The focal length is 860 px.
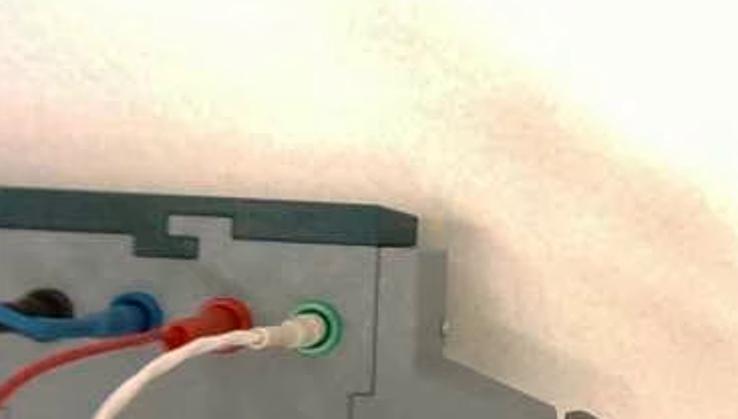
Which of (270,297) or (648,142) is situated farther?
(648,142)

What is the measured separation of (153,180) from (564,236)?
151mm

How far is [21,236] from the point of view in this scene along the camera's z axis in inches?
9.72

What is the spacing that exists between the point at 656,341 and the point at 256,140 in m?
0.162

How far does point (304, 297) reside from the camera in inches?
9.04

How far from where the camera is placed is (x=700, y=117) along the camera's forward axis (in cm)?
29.5

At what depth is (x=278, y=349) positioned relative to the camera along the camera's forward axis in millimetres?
230

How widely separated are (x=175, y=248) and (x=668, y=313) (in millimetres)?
168

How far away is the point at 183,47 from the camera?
333 millimetres

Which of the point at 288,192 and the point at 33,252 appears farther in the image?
the point at 288,192

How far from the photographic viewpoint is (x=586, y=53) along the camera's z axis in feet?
0.999

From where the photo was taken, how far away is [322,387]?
0.744 feet

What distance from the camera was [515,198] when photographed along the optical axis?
0.306m

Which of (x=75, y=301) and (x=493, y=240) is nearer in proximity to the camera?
(x=75, y=301)

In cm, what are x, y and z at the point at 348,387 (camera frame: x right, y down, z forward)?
(-0.5, 4.7, 22.5)

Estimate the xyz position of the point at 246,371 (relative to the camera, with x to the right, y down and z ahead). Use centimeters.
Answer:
(-3.1, 4.3, 23.1)

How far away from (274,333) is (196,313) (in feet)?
0.095

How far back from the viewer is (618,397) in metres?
0.293

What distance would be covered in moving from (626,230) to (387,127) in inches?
3.69

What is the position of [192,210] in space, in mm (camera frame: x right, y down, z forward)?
(-45, 1, 238)

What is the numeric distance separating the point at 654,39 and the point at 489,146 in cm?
7.0
